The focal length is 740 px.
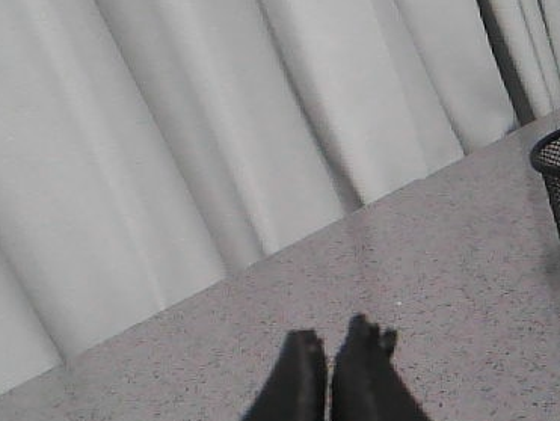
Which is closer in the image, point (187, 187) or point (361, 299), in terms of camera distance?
point (361, 299)

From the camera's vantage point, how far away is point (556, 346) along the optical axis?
43.1 centimetres

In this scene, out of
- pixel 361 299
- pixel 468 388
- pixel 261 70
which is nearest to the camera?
pixel 468 388

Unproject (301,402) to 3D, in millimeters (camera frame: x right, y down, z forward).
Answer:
(3, 23, 90)

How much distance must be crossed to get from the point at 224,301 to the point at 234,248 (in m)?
0.077

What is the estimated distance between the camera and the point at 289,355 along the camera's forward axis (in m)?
0.102

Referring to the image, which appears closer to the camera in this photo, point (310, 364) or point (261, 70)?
point (310, 364)

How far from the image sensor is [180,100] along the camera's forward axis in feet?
2.200

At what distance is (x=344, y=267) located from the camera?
2.054 ft

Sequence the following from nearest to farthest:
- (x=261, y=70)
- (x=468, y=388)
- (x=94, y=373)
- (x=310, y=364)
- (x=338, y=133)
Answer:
(x=310, y=364) < (x=468, y=388) < (x=94, y=373) < (x=261, y=70) < (x=338, y=133)

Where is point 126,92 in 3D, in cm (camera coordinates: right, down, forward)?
(-12.7, -9.7, 62.1)

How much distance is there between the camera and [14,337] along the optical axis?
628mm

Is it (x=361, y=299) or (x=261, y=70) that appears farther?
(x=261, y=70)

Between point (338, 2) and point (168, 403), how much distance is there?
1.270 feet

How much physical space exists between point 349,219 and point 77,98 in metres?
0.276

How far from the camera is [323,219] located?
2.382ft

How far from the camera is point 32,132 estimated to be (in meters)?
0.624

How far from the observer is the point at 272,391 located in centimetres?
9.2

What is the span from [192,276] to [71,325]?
110 millimetres

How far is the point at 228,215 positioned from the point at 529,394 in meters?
0.366

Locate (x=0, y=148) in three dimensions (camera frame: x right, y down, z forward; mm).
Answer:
(-227, -51, 625)

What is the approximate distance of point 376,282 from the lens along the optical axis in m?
0.582

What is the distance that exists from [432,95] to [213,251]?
0.271 meters
